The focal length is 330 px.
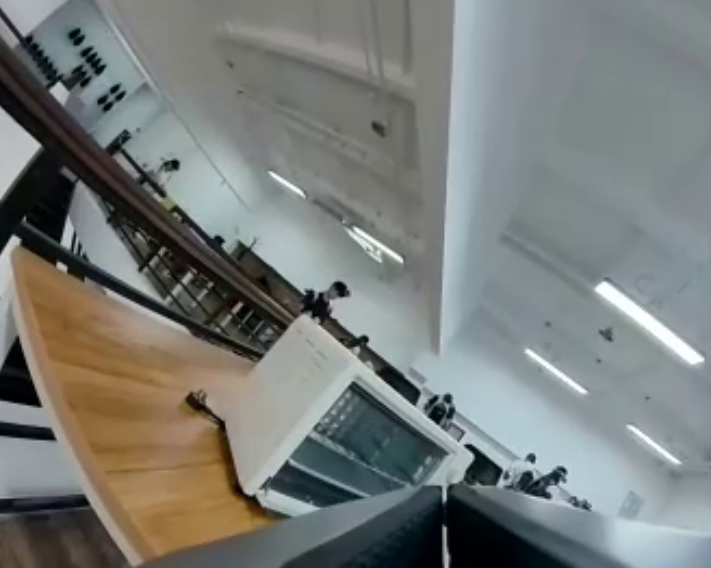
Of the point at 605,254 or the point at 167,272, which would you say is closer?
the point at 605,254

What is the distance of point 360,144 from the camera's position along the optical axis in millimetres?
4541

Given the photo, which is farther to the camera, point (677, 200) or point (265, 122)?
point (265, 122)

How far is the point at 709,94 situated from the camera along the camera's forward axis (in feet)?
4.09

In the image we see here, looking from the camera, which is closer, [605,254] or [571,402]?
[605,254]

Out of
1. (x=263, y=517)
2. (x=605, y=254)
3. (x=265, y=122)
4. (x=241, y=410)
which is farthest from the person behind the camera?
(x=265, y=122)

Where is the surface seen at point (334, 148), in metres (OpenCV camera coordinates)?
(-0.368, -2.103, 5.115)

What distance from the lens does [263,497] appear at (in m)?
0.41

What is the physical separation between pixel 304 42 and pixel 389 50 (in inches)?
56.96

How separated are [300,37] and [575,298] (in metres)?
4.84

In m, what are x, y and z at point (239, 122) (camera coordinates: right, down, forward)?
(-2.252, -3.031, 6.097)

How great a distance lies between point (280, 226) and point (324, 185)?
114.1cm

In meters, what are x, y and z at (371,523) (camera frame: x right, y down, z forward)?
(0.001, 0.063, 0.074)

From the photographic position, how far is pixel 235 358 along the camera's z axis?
112.0 cm

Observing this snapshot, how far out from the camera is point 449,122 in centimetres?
143.3

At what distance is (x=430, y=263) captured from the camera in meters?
2.85

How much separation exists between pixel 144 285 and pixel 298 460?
4.26 metres

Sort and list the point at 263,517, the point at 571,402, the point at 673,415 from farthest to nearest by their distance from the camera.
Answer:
the point at 571,402 > the point at 673,415 > the point at 263,517

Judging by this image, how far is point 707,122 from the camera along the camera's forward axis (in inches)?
53.41

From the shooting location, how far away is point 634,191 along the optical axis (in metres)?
2.17

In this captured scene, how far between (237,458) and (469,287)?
3989mm

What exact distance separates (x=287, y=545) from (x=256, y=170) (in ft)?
24.43

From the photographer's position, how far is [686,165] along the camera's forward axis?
1662mm
